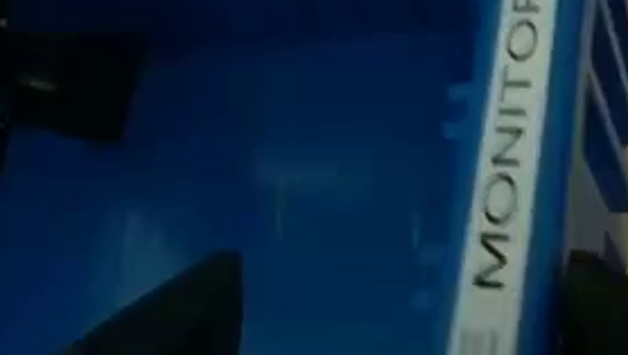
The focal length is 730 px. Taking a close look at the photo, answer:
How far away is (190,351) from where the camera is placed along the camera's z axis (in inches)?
3.05

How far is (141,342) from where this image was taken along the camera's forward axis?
0.075 meters

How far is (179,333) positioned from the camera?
77 millimetres

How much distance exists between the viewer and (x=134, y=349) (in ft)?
0.241

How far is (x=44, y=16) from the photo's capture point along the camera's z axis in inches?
12.21
